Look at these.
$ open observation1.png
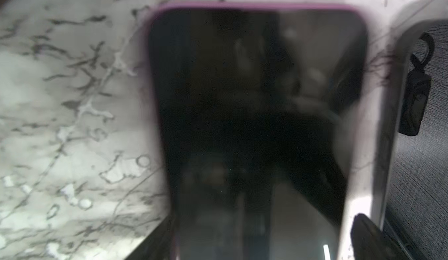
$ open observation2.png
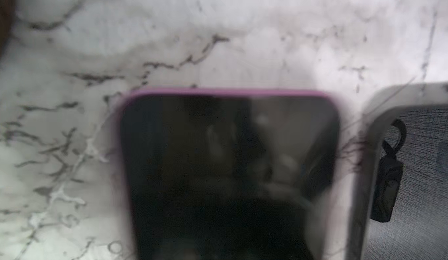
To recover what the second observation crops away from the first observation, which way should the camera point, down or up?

down

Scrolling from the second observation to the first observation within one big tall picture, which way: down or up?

down

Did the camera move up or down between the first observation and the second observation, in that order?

up

